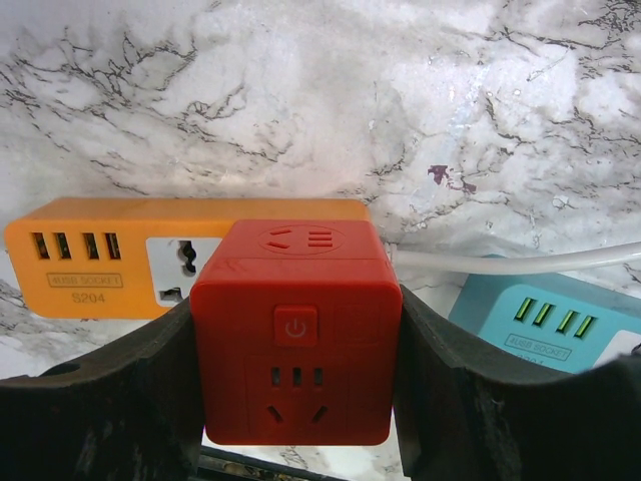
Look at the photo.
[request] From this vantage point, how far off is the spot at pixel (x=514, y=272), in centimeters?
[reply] 17 cm.
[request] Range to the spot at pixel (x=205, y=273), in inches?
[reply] 4 in.
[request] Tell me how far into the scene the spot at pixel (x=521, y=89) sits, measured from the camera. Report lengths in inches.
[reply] 7 in.
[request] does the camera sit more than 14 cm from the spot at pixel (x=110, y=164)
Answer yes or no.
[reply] Yes.
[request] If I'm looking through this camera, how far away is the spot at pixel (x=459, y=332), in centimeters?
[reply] 9 cm.
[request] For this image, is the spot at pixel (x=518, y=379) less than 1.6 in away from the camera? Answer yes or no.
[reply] No.
